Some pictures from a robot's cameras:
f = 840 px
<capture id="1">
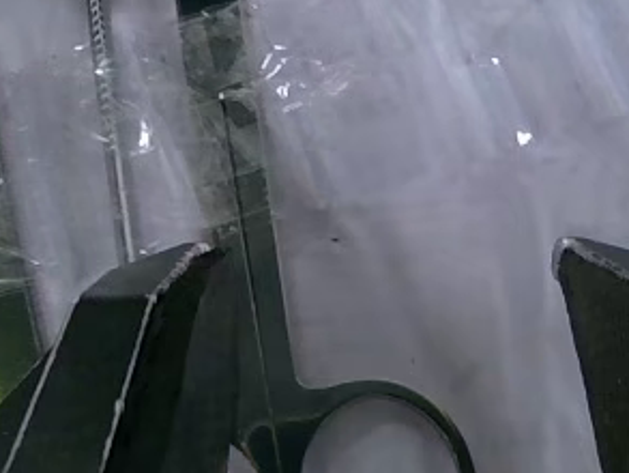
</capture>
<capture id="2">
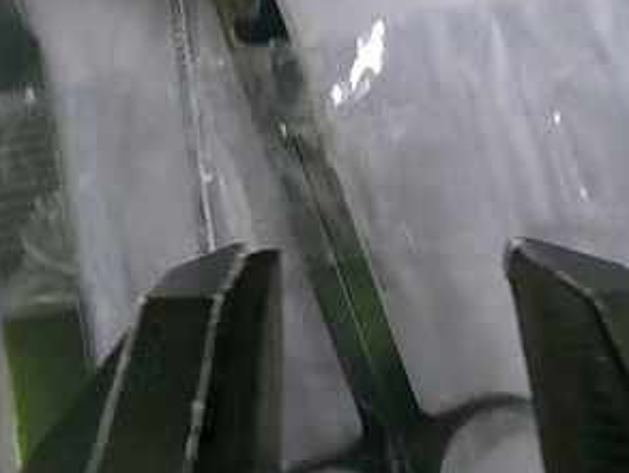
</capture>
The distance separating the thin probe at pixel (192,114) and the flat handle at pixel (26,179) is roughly 2.4 cm.
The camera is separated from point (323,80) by 12.1 cm.
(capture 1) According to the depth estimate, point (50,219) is 11.2 cm from the camera.
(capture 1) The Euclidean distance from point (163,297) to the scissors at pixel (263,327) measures 3.5 cm.
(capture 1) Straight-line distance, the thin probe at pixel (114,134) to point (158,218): 1.4 cm.
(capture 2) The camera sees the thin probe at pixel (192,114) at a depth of 11.9 cm.
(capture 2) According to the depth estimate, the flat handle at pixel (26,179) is 11.5 cm from the camera.
